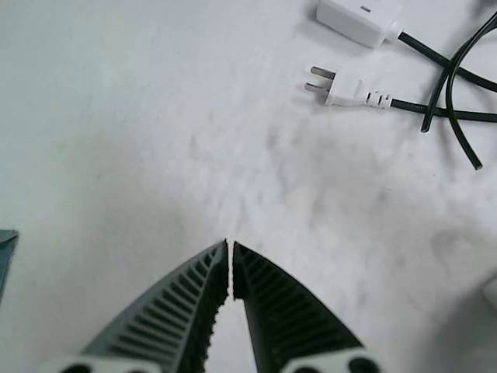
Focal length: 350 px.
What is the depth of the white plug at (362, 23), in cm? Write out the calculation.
Real size ≈ 4.6 cm
Opposite edges: (324, 23), (397, 23)
Size in the image = 397 − 324 = 73 px
Distance = focal length × real size ÷ size in the image = 350 × 4.6 ÷ 73 = 22.1 cm
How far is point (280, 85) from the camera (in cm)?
22.9
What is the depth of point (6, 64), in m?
0.27
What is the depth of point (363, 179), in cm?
20.1
